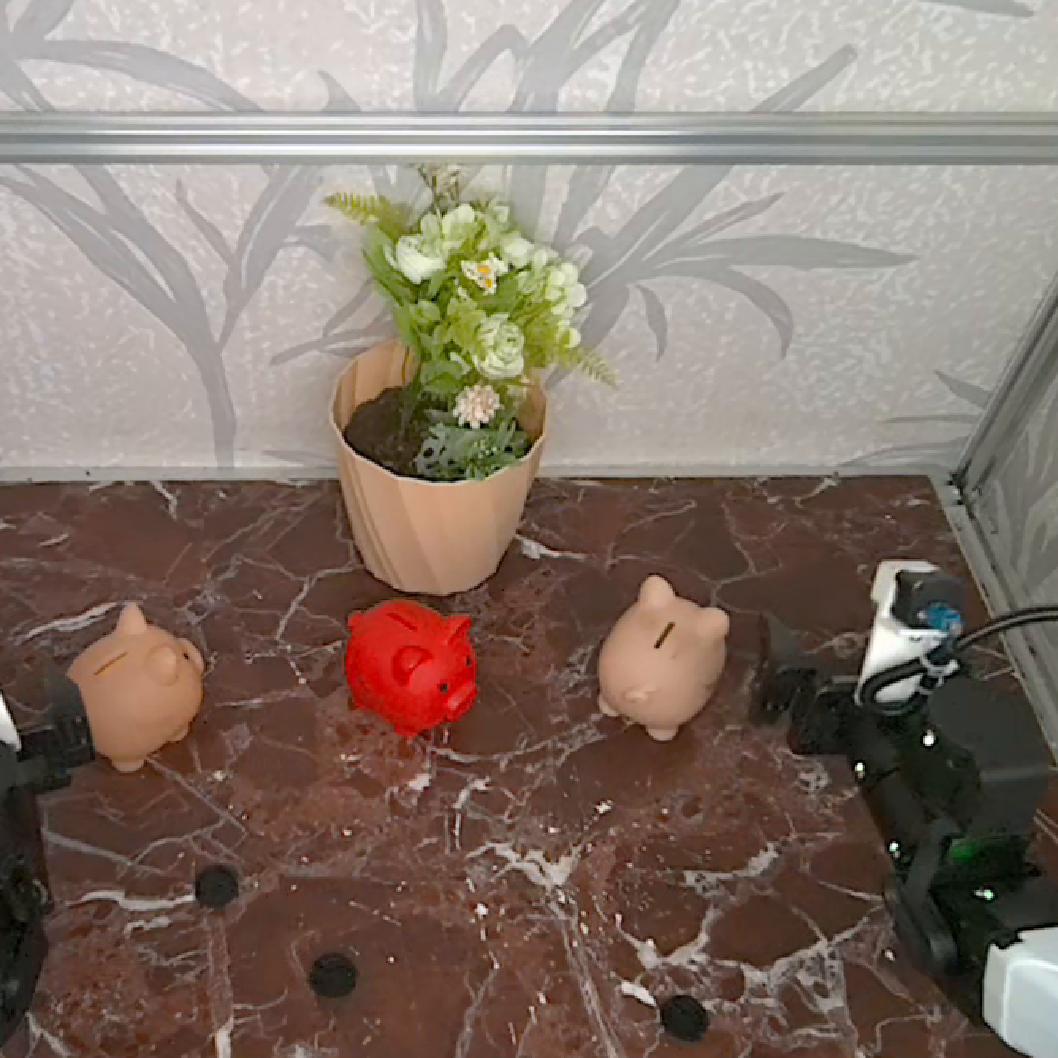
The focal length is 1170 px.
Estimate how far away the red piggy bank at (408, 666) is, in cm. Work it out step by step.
Opposite edges: (342, 666), (475, 666)
Real size ≈ 11.1 cm
Size in pixels = 475 - 342 = 133 px
Depth = focal length × real size / size in pixels = 1170 × 11.1 / 133 = 97.6 cm
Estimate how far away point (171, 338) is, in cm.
114.3
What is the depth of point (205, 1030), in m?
0.87
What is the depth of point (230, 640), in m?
1.10
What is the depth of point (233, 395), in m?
1.20
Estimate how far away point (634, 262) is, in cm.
108.0
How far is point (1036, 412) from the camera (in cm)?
115.7
